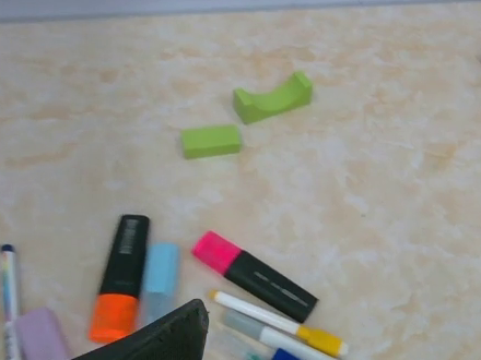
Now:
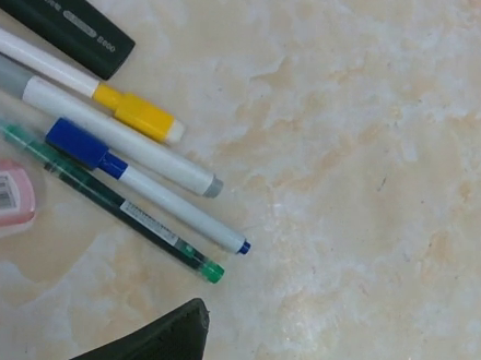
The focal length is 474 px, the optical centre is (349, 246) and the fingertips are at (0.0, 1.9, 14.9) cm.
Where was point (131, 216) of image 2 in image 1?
out of view
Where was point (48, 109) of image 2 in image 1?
[272, 344]
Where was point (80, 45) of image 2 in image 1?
[289, 305]
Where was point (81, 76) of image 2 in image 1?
[289, 323]
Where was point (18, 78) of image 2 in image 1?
[258, 328]
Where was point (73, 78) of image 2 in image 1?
[285, 324]
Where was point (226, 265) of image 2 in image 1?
out of view
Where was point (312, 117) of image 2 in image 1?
[436, 329]
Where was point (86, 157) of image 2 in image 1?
out of view
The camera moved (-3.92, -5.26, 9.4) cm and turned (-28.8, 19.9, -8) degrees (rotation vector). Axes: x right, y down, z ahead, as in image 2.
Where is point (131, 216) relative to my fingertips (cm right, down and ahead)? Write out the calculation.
Match in image 1: out of view, so can't triangulate
Depth by eye: about 21.9 cm
Right of the camera = (x - centre x) * depth / focal length = (131 - 349) * 21.9 / 474 = -10.1 cm
Down from the camera = (y - centre y) * depth / focal length = (216 - 246) * 21.9 / 474 = -1.4 cm
From the fingertips = (right, down, depth) - fingertips = (-10.1, -1.4, 21.9) - (0.0, 1.9, 14.9) = (-10.1, -3.3, 7.0) cm
Between the fingers? no
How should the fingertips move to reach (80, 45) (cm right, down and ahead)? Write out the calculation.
Match in image 1: (289, 305)
Lens distortion: too large to triangulate
Depth by eye: about 20.6 cm
Right of the camera: about -11.9 cm
Down from the camera: about -8.9 cm
From the fingertips = (right, down, depth) - fingertips = (-11.9, -8.9, 20.6) - (0.0, 1.9, 14.9) = (-11.9, -10.8, 5.7) cm
Between the fingers? no
